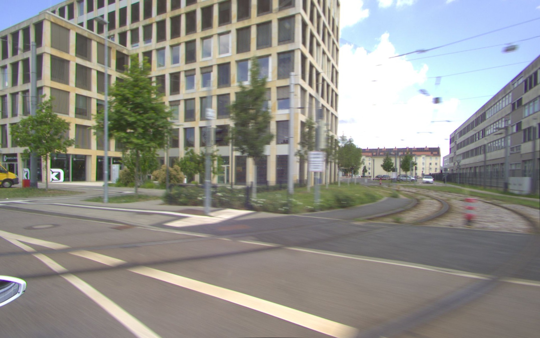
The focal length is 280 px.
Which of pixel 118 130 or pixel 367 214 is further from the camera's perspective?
pixel 118 130

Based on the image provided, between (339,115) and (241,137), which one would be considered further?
(339,115)

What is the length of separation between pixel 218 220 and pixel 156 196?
9395mm

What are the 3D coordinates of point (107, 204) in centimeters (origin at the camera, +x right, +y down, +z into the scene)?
(-640, 115, 1081)

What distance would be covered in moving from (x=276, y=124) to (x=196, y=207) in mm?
22478

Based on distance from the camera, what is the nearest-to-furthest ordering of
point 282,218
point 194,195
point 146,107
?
1. point 282,218
2. point 194,195
3. point 146,107

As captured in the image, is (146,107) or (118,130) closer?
(118,130)

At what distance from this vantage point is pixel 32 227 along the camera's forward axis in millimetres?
6818

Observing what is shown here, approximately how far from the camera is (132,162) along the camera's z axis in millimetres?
25592

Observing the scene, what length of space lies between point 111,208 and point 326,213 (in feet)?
24.9

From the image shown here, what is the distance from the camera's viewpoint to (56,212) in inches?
362

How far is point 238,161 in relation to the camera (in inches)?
1326

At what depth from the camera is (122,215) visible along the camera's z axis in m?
8.30

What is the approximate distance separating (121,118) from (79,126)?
86.5ft

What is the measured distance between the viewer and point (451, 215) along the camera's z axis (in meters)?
10.7

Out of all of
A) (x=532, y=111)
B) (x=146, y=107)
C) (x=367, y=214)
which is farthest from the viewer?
(x=532, y=111)

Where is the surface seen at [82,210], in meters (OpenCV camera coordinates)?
(-6.22, 1.15, 9.15)

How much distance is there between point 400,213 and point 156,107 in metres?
14.6

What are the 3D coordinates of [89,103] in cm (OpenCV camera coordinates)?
(-2417, -900, 3680)

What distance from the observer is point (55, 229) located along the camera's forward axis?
6702 millimetres

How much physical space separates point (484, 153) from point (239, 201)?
2967 inches

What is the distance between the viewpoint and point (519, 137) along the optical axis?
45.6 metres

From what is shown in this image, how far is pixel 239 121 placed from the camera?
12.8 metres
